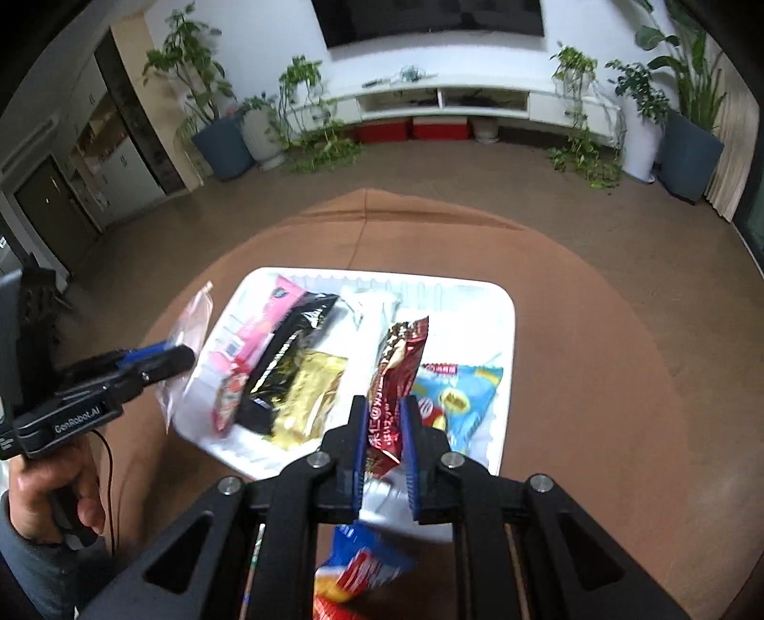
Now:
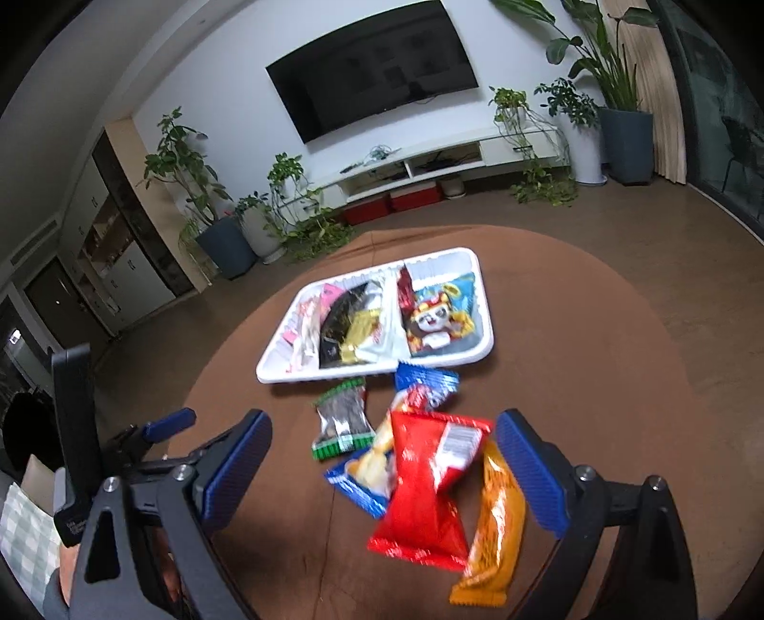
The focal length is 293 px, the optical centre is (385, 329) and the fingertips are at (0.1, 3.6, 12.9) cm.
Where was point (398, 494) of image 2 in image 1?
out of view
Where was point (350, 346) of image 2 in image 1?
[287, 421]
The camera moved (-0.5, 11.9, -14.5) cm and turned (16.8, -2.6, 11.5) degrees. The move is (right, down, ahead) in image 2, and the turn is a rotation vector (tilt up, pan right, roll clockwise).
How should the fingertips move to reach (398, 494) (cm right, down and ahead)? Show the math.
In image 1: out of view, so can't triangulate
Depth ≈ 16.8 cm
Right of the camera ≈ 0.9 cm
Down from the camera ≈ 10.7 cm
From the fingertips = (right, down, depth) - fingertips = (0.9, 10.7, 16.8) - (0.1, 3.6, 12.9) = (0.8, 7.1, 3.9) cm
Is that point where the fingertips would close? no
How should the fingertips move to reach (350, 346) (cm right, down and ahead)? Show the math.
In image 1: (287, 421)
Lens distortion: small
Without the rotation = (287, 421) rotated by (-16.8, 2.6, -11.5) degrees = (320, 546)
Disparity in y = 546 - 346 = 200 px
Pixels from centre = 546 - 329 = 217 px
Depth = (focal length × move down - pixels from centre × move ahead) / disparity = (293 × 11.9 - 217 × (-14.5)) / 200 = (3486.7 - (-3146.5)) / 200 = 6633.2 / 200 = 33.2 cm
Right of the camera = (x - centre x) × depth / focal length = (350 - 385) × 33.2 / 293 = -4.0 cm
Down from the camera = (y - centre y) × depth / focal length = (346 - 329) × 33.2 / 293 = 1.9 cm
From the fingertips = (right, down, depth) - fingertips = (-4.0, 1.9, 33.2) - (0.1, 3.6, 12.9) = (-4.1, -1.7, 20.3) cm
Is that point where the fingertips would close? no
